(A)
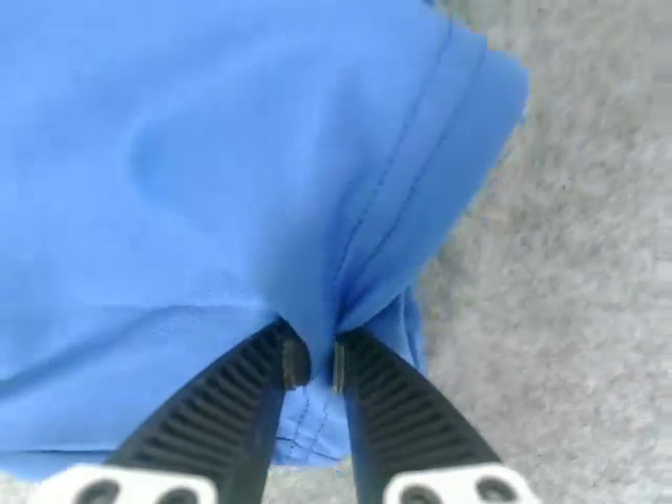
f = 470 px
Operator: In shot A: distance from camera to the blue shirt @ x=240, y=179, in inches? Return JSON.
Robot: {"result_in": 5.5}
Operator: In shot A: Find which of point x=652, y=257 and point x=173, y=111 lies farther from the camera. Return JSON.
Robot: {"result": "point x=652, y=257"}
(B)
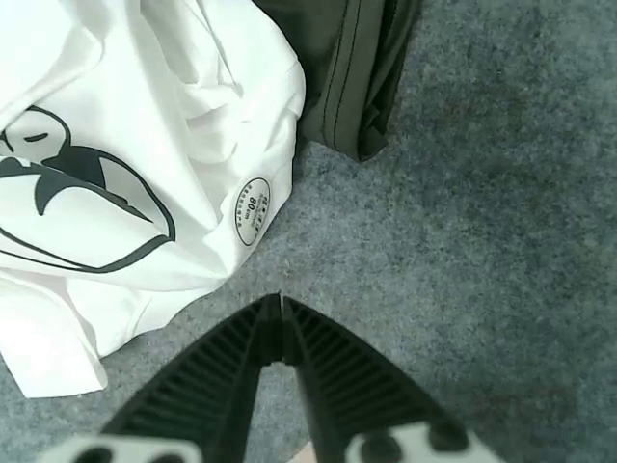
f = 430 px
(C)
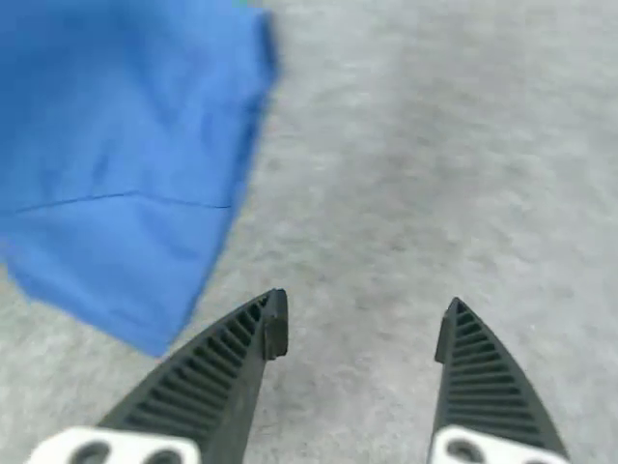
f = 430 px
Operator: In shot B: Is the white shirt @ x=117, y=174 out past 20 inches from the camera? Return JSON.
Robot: {"result": false}
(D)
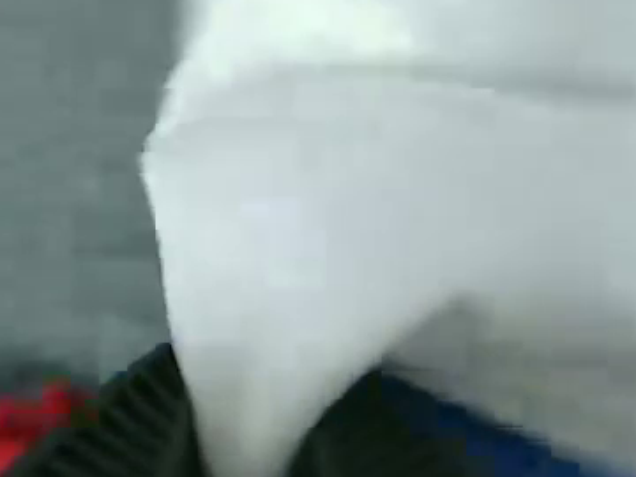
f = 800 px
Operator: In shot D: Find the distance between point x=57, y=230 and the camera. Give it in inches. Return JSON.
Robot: {"result_in": 9.9}
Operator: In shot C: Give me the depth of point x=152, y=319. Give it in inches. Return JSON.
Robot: {"result_in": 11.0}
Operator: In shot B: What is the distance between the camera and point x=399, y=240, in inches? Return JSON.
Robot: {"result_in": 9.5}
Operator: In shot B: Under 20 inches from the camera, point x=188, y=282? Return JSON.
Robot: {"result": true}
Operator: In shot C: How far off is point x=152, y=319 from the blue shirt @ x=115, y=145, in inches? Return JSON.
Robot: {"result_in": 4.4}
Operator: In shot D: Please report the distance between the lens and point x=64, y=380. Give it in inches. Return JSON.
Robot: {"result_in": 9.5}
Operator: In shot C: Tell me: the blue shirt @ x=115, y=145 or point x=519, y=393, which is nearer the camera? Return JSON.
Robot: {"result": "point x=519, y=393"}
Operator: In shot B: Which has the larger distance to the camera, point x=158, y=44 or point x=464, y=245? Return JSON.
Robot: {"result": "point x=464, y=245"}
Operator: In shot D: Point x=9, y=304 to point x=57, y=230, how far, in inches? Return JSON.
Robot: {"result_in": 1.1}
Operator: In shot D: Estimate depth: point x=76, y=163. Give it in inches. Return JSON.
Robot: {"result_in": 10.0}
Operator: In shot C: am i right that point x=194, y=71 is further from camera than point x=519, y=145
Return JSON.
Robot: {"result": false}
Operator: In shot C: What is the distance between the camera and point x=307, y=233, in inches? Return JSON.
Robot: {"result_in": 11.7}
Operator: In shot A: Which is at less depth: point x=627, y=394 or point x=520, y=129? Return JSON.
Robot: {"result": "point x=520, y=129"}
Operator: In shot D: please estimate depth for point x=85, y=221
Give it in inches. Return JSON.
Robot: {"result_in": 9.8}
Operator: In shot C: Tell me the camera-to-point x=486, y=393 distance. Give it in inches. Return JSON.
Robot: {"result_in": 3.5}
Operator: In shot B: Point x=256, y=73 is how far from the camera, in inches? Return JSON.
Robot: {"result_in": 8.3}
